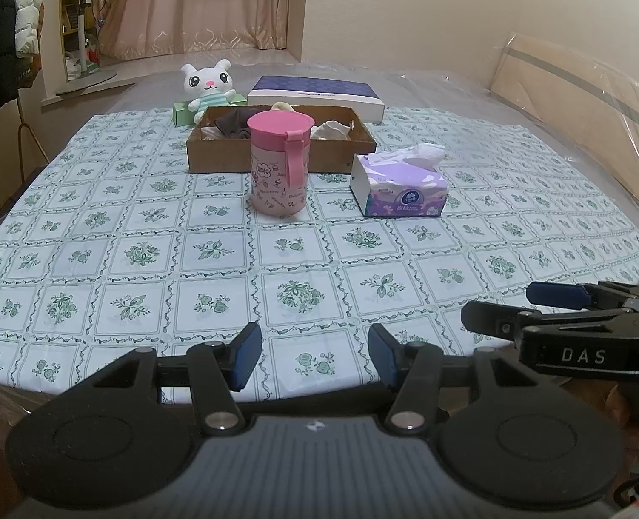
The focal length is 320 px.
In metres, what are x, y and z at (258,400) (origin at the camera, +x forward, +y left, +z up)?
(0.271, 0.056, -0.132)

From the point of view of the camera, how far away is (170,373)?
83 millimetres

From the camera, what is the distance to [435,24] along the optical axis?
1.32 meters

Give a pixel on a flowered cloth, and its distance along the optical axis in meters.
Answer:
[152,255], 0.377 meters

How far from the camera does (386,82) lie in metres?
1.20

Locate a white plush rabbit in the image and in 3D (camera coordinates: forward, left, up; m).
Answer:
(206, 87), at (0.640, 0.267, 0.407)

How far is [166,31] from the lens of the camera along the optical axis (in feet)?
5.26

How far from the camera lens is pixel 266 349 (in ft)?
1.01

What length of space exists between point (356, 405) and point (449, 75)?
1.82m

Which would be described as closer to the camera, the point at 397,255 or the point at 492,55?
the point at 397,255

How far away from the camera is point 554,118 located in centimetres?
121.1

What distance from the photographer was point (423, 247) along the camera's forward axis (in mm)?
437

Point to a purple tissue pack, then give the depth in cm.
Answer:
(402, 187), 45.1 cm

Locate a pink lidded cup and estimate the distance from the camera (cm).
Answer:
(280, 165), 41.1 cm

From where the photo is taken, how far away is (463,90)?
54.36 inches

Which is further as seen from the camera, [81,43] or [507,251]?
[81,43]

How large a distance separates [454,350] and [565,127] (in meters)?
1.59

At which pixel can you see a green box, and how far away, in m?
(182, 110), 0.675 m

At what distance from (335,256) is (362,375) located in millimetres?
168

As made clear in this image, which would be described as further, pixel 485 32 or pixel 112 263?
pixel 485 32

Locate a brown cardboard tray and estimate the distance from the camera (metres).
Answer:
[221,155], 0.513 metres

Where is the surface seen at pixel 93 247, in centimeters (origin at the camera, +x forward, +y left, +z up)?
(36.9, 32.1, 1.5)

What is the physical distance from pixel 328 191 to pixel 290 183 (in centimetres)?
12.6
